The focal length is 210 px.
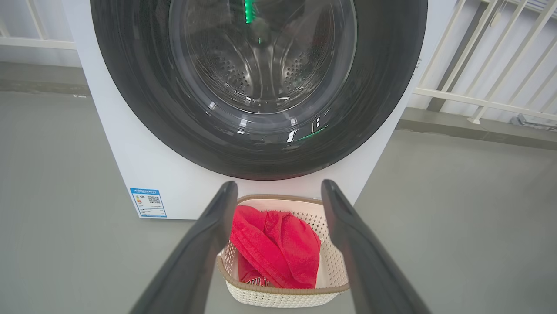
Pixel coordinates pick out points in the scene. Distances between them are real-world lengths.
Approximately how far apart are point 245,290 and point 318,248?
0.642 ft

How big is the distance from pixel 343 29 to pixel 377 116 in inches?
6.22

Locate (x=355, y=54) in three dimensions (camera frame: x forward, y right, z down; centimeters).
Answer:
(34.5, 12.6, -18.6)

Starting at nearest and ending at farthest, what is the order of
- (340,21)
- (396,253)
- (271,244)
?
1. (340,21)
2. (271,244)
3. (396,253)

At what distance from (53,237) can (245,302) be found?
443mm

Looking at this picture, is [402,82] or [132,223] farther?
[132,223]

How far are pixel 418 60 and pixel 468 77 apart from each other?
1.326 m

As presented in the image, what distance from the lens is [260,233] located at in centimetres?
45.2

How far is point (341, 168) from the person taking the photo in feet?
1.580

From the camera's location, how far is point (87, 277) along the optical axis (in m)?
0.395

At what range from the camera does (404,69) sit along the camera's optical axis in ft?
1.096

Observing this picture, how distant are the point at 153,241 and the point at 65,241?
17.9cm

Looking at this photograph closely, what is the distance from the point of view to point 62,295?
360mm

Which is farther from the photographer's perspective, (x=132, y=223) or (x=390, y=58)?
(x=132, y=223)

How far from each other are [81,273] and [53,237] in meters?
0.119

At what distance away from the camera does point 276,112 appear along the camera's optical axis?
1.345 ft

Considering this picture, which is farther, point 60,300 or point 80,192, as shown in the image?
point 80,192

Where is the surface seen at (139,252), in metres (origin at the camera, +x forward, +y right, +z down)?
(0.459, -0.315, 0.195)

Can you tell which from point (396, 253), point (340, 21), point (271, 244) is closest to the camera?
point (340, 21)

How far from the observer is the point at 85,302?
0.364m

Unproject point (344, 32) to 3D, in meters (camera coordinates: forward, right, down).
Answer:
(0.331, 0.104, -0.213)

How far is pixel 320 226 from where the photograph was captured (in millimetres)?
556

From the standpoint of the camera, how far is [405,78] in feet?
1.121
